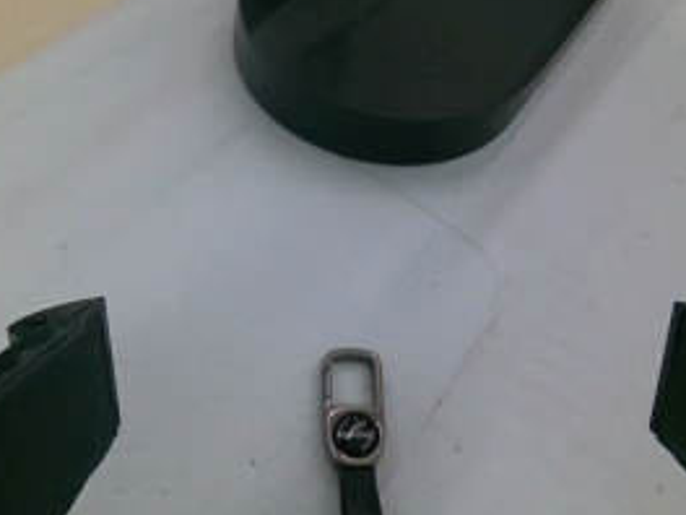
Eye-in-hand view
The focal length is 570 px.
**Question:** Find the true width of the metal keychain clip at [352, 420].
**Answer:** 2.0 centimetres

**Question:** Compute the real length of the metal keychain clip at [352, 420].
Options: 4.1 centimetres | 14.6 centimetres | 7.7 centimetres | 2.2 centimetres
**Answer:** 4.1 centimetres

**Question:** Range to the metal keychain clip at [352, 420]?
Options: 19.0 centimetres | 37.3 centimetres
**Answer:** 19.0 centimetres

